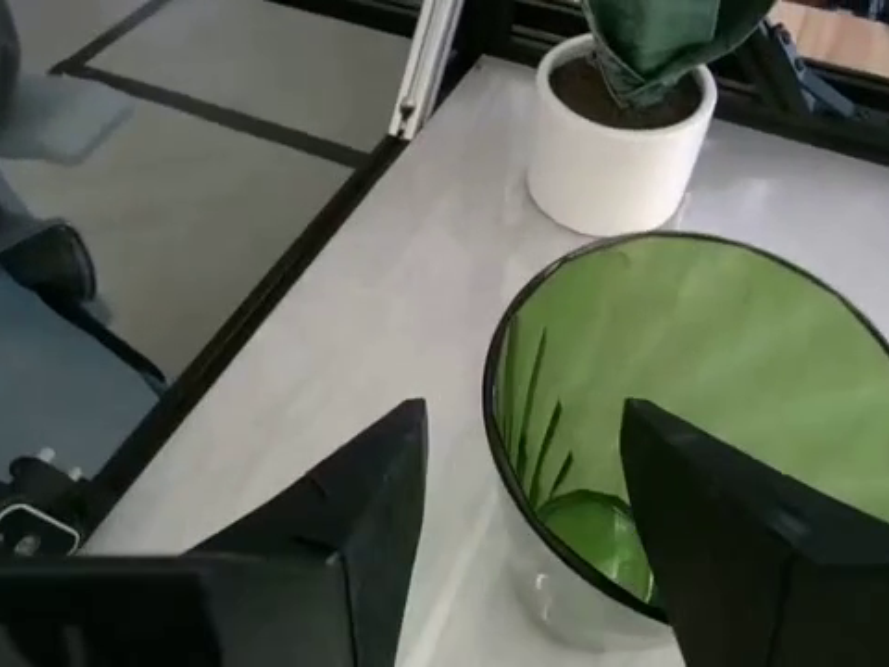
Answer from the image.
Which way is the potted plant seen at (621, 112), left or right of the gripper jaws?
I'm going with right.
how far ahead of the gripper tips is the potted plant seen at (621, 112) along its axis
Close to 260 millimetres.
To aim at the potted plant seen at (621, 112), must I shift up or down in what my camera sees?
It's up.
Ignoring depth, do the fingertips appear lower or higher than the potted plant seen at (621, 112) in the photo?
The fingertips are lower in the photo.
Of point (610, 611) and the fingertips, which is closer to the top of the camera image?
The fingertips are closer to the top edge than point (610, 611).
